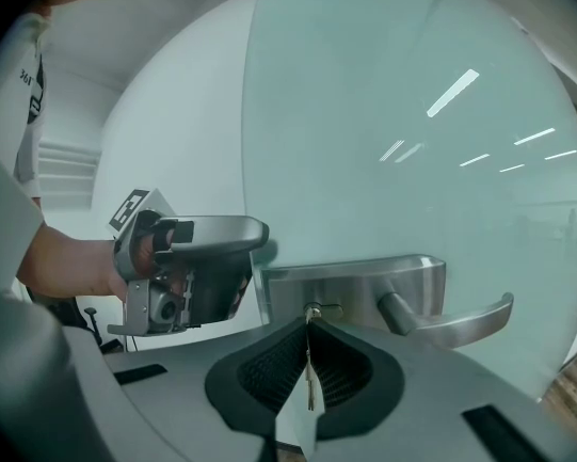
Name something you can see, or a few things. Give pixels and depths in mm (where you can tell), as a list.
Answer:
- keyhole [313, 312]: 132 mm
- lever handle [454, 325]
- brushed-metal lock plate [352, 289]: 124 mm
- small metal key [308, 373]

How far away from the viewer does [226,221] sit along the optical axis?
134 mm

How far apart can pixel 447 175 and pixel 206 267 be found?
0.816 ft

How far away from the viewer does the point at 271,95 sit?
0.150 meters

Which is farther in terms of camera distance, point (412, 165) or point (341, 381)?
point (412, 165)

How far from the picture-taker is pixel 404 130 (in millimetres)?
120

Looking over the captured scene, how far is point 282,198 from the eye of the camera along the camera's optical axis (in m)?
0.151

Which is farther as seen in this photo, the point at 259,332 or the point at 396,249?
the point at 396,249

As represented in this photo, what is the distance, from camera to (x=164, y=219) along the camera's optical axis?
0.125 meters

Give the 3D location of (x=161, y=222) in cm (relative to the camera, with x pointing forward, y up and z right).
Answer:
(12.4, 0.8, -11.1)

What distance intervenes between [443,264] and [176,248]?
0.774 ft

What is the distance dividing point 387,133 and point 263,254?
0.554ft

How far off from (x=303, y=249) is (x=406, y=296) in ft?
0.348

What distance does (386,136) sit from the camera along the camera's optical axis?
0.410 ft

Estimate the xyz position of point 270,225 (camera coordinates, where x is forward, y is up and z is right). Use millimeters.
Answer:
(154, 5, -17)

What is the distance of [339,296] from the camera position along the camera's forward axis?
0.125 metres

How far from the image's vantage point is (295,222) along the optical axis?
0.487 ft
